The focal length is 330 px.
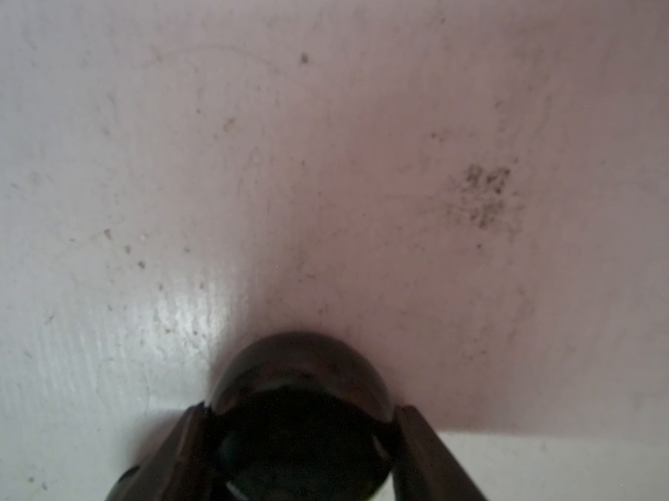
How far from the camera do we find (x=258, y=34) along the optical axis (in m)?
0.07

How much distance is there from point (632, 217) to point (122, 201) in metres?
0.12

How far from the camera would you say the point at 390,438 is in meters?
0.09

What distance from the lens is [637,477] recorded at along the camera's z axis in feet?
0.35

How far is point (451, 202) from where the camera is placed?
0.08 metres

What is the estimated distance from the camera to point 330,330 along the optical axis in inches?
3.64

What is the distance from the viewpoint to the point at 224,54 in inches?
2.74

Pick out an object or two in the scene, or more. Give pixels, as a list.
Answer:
- black earphone case (301, 434)

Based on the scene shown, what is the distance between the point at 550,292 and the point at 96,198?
11.6cm

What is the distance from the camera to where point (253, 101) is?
0.07m

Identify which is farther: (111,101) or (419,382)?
(419,382)

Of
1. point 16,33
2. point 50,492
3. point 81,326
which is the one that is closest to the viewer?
point 16,33

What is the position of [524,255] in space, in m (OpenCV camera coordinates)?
(0.046, 0.001, 0.086)

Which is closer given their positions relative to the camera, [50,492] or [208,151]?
[208,151]

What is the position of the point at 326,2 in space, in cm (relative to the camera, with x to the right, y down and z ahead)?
(-0.2, -4.8, 6.7)

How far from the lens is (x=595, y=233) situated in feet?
0.28

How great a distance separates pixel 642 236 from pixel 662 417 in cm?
5.2
